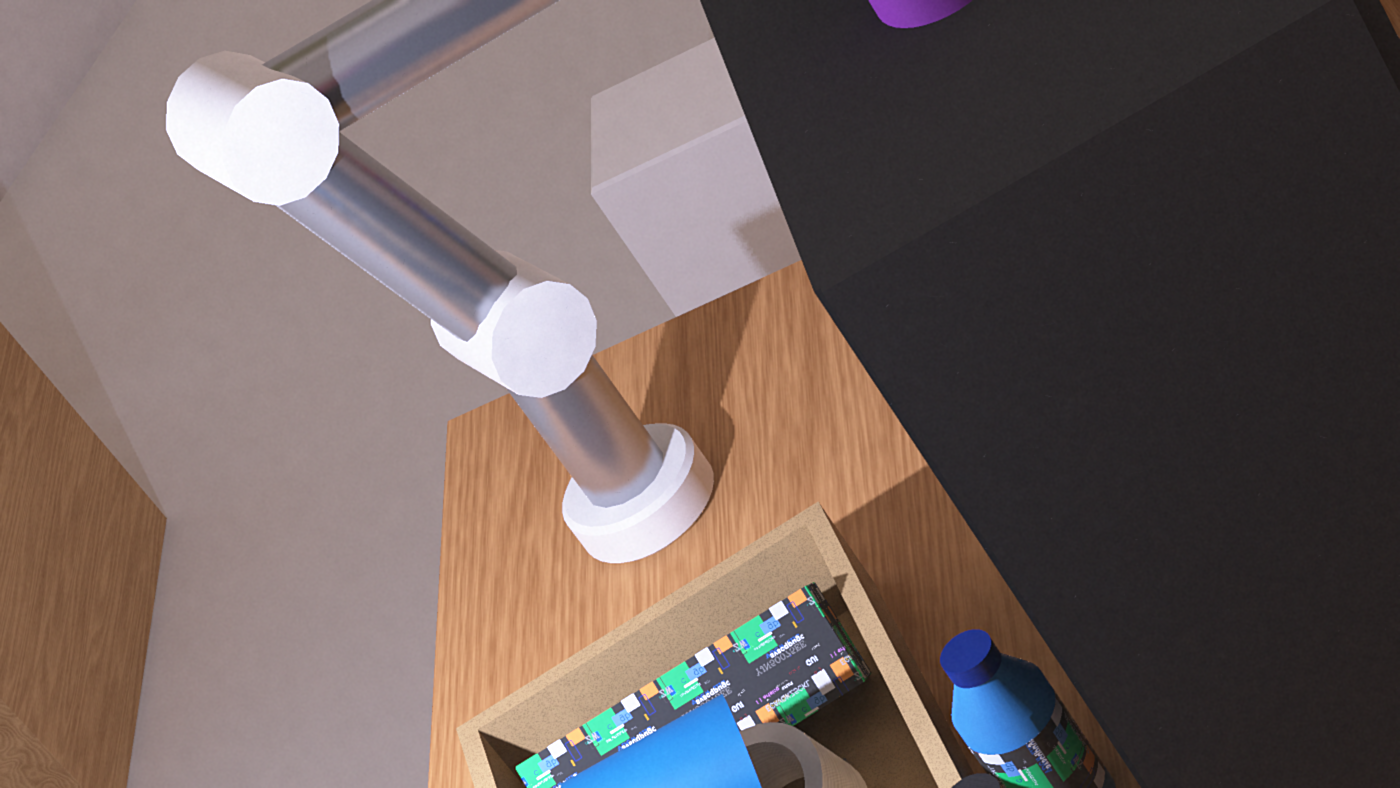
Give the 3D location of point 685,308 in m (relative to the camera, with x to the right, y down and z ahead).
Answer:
(-0.014, -0.084, 3.443)

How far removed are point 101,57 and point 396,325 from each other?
3.700ft

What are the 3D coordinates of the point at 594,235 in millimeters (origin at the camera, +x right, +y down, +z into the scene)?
(-118, -178, 3931)

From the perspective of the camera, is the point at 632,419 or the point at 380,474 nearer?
the point at 632,419

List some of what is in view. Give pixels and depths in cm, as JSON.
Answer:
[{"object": "box", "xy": [740, 667], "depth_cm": 202.2}]

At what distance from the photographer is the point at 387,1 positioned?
2099 millimetres

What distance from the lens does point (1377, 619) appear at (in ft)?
5.62

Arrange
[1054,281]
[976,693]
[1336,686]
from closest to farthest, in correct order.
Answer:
[1054,281], [1336,686], [976,693]

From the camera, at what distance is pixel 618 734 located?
2029 mm

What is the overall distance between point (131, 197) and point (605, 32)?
2.393 feet

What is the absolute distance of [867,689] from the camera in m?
2.08

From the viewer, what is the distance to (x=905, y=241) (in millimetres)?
1551

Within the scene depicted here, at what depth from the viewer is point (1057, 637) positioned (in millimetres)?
1685

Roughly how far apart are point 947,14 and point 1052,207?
157 millimetres

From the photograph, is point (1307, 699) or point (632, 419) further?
point (632, 419)

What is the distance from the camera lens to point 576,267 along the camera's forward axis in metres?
3.90

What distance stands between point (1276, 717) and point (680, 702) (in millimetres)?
414

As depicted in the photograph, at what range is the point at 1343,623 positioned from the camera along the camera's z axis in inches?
67.40
